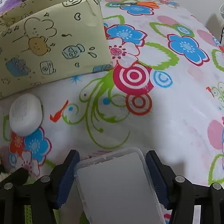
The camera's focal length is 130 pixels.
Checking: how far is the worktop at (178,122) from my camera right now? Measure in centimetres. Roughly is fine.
13
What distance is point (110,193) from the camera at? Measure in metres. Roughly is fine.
0.09
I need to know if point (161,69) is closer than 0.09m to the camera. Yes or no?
no
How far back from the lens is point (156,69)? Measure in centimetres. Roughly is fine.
16
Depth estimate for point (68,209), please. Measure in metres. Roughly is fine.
0.10
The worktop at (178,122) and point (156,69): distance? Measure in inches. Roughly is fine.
3
